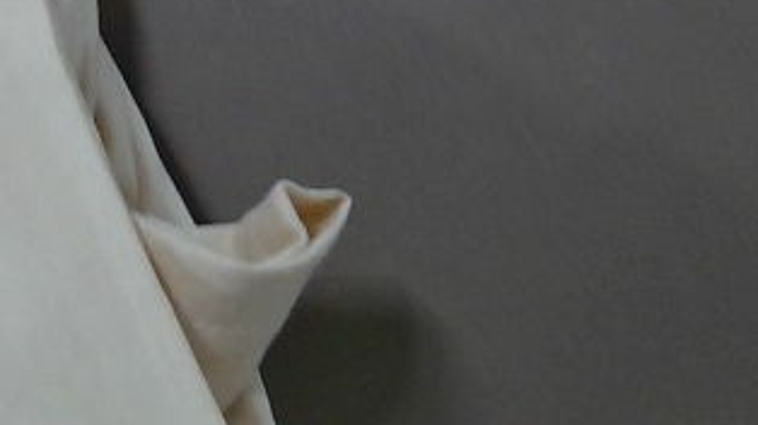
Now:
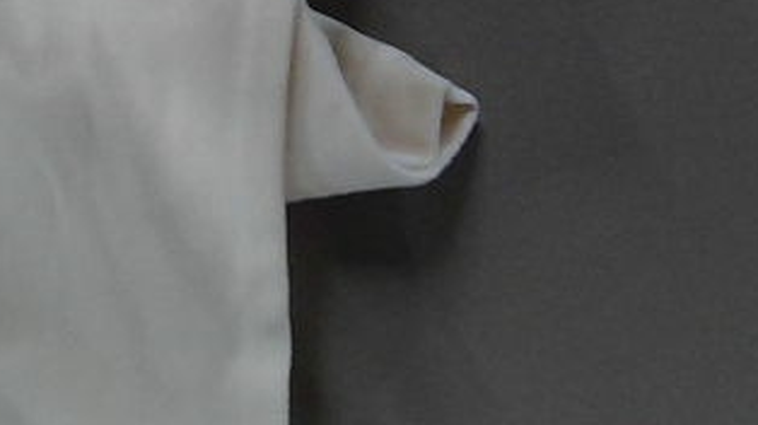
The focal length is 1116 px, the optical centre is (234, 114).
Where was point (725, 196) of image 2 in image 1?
out of view
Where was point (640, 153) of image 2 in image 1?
out of view
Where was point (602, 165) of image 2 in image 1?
out of view
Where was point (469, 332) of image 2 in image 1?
out of view
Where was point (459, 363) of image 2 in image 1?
out of view
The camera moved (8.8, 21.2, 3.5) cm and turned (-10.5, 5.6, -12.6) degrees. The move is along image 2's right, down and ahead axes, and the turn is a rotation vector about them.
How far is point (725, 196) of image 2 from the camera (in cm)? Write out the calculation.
In image 1: out of view, so can't triangulate
Estimated depth ~ 18.4 cm
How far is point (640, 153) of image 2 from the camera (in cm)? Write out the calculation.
In image 1: out of view, so can't triangulate
Estimated depth ~ 18.6 cm
